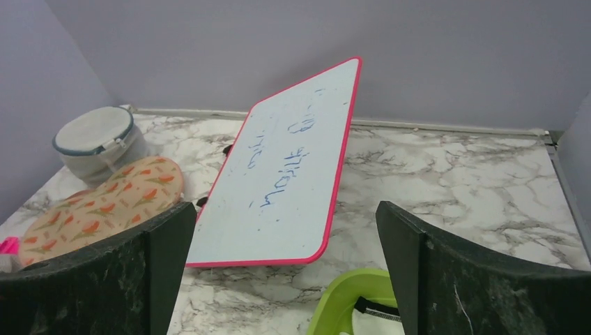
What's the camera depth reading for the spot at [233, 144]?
67.0 centimeters.
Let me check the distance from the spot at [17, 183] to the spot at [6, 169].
Estimated: 4.0 centimeters.
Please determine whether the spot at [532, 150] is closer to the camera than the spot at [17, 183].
yes
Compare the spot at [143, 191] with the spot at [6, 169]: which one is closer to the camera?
The spot at [143, 191] is in front.
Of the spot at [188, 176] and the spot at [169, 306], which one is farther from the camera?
It would be the spot at [188, 176].
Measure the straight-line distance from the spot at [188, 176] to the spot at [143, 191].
Somewhere around 11.1 centimeters.
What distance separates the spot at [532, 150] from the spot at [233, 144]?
Approximately 61.8 centimeters.
